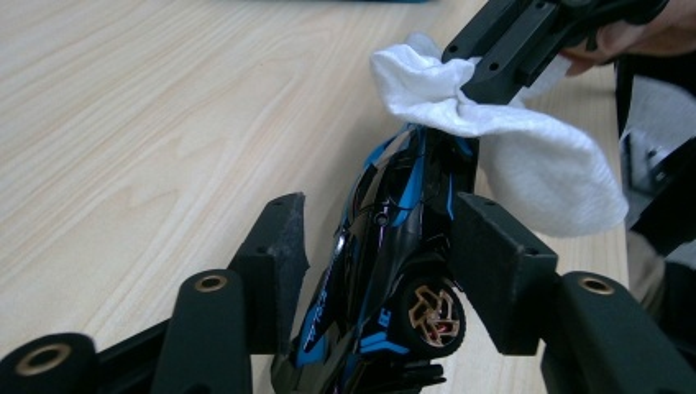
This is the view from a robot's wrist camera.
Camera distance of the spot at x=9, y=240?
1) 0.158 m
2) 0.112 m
1)

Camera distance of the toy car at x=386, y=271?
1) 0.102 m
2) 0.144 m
1)

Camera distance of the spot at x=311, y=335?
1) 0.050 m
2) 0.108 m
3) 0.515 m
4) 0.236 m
2)

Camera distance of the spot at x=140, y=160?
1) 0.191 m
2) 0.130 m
1)

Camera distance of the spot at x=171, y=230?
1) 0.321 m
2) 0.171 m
2)

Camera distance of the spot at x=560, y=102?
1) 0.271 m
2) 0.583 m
1)

